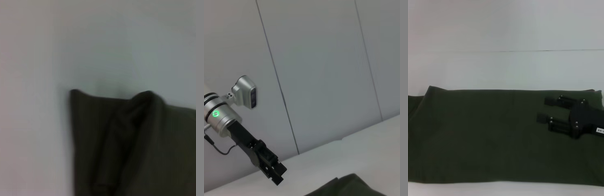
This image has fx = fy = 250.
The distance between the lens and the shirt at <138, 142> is 10.1 inches.
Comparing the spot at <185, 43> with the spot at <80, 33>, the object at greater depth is the spot at <185, 43>.
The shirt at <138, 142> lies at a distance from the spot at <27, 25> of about 6.9 inches.
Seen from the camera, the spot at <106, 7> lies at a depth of 14.4 inches.
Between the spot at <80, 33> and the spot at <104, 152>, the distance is 6.1 inches.
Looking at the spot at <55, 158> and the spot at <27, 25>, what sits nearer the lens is the spot at <55, 158>.
